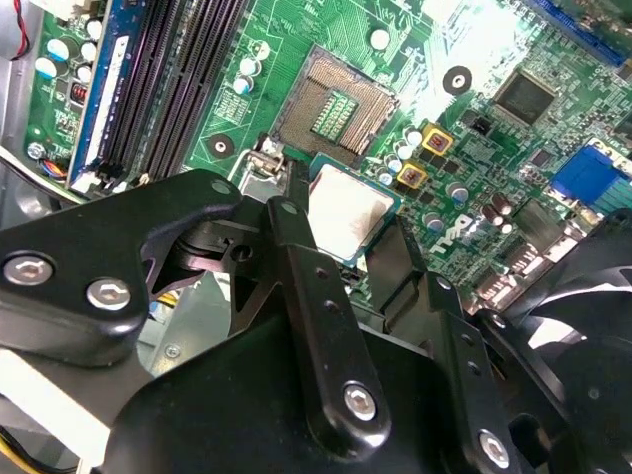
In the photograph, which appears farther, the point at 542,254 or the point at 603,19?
the point at 542,254

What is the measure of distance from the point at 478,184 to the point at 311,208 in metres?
0.089

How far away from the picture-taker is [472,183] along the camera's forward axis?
0.618 feet

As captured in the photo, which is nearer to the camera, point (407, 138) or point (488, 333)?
point (488, 333)

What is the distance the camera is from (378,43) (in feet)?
0.500

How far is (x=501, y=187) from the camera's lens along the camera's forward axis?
0.189 meters

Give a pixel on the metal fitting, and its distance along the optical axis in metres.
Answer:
(258, 162), 0.179 metres

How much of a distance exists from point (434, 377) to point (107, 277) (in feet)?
0.227

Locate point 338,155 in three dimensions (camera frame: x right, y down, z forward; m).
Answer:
(0.010, -0.037, 0.178)

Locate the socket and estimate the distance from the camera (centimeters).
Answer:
(335, 102), 16.5 centimeters

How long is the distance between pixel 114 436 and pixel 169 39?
0.147 metres

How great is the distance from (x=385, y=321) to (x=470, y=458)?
0.221 ft

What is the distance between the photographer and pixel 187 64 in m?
0.156

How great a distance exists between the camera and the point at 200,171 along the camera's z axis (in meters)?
0.108

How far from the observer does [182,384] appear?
58mm

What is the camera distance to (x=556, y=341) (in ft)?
0.495

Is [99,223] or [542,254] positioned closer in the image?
[99,223]

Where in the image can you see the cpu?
(348, 209)

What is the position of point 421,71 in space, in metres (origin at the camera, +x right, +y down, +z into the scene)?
(0.043, -0.068, 0.161)

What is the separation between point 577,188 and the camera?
17.1 cm
